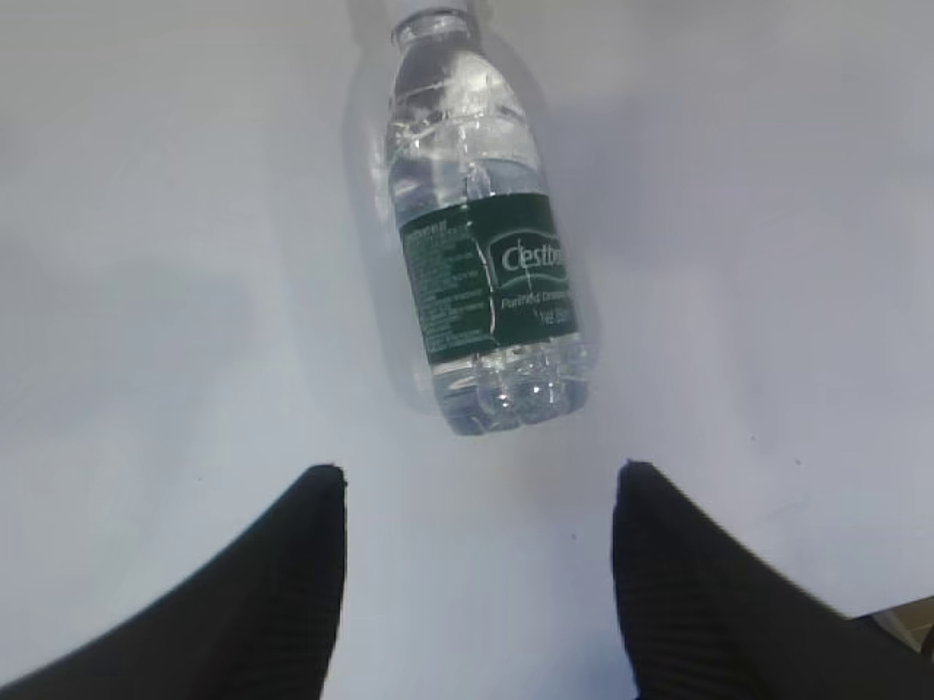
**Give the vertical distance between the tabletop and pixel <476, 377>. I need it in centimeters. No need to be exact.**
approx. 5 centimeters

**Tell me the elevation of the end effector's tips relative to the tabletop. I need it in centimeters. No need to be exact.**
approx. 18 centimeters

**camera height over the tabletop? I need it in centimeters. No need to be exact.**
approx. 30 centimeters

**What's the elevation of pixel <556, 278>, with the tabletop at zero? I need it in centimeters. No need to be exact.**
approx. 5 centimeters

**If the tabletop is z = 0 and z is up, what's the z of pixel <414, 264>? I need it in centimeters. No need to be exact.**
approx. 4 centimeters

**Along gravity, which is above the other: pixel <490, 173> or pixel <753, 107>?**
pixel <490, 173>

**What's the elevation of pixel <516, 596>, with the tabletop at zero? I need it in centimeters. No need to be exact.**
approx. 0 centimeters

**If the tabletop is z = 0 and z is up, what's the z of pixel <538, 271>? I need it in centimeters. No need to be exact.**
approx. 5 centimeters

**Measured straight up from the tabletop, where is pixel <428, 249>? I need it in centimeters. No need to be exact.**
approx. 5 centimeters

